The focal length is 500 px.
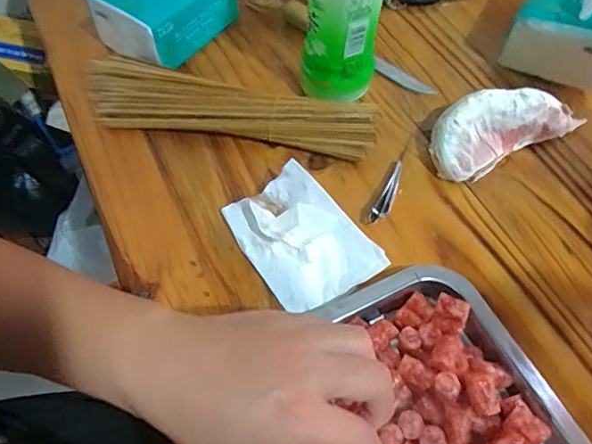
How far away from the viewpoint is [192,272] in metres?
0.39

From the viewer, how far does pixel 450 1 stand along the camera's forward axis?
54.5cm

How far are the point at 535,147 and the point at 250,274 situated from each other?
0.27 meters

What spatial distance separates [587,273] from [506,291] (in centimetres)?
6.2

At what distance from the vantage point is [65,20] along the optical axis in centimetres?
51.5

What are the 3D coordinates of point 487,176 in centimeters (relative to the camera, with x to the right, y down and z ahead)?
(15.9, -4.0, 43.2)

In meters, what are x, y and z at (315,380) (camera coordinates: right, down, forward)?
(0.009, 0.079, 0.255)

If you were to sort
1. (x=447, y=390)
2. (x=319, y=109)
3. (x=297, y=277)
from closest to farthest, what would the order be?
(x=447, y=390)
(x=297, y=277)
(x=319, y=109)

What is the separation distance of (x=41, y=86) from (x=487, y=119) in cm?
66.5

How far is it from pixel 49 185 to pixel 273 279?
499 mm

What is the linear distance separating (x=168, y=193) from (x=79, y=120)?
0.12 metres

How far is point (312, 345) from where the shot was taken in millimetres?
267

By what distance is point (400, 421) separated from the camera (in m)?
0.32

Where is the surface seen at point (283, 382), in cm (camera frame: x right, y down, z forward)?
(-0.7, 7.7, 24.6)

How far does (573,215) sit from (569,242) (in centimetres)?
2.7

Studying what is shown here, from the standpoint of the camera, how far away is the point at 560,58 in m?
0.46

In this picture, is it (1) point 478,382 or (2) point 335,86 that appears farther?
(2) point 335,86

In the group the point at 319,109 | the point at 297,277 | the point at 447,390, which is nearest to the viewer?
the point at 447,390

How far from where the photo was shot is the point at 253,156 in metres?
0.45

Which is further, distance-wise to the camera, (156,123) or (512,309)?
(156,123)

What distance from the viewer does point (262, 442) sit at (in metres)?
0.24

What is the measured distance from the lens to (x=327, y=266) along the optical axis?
38.5 centimetres

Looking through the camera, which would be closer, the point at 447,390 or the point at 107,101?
the point at 447,390
